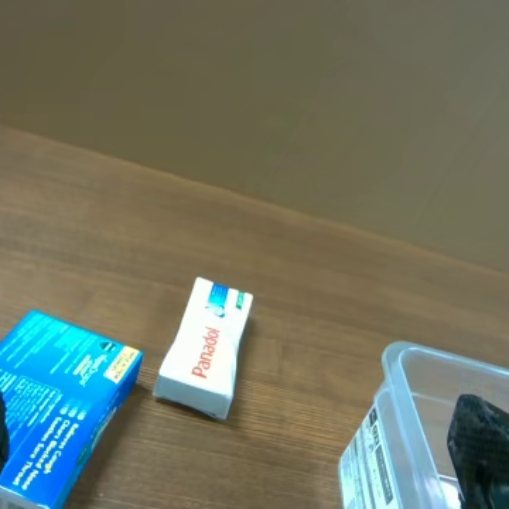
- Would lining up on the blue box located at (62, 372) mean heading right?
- nope
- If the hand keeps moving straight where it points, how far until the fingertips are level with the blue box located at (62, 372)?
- 0.133 m or so.
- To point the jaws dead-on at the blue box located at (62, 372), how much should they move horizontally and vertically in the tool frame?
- Shift 0.095 m left and 0.102 m down.
